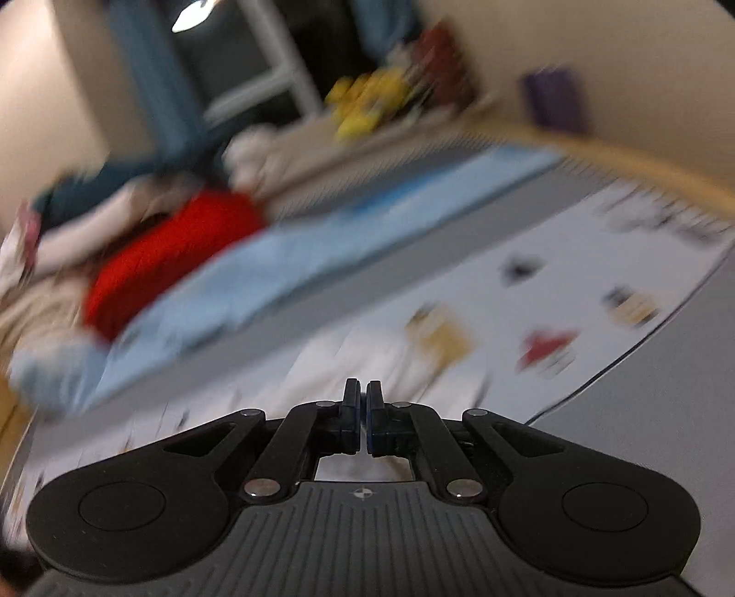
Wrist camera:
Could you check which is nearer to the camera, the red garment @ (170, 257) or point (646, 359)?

Point (646, 359)

